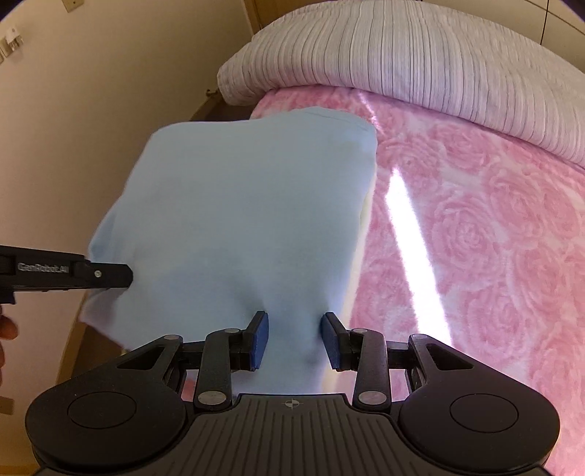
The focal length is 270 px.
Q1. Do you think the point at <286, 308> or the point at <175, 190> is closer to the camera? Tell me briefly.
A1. The point at <286, 308>, I think.

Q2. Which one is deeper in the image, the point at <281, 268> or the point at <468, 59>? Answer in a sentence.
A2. The point at <468, 59> is deeper.

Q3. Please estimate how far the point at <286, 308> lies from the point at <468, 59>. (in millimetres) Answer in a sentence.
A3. That's roughly 552 mm.

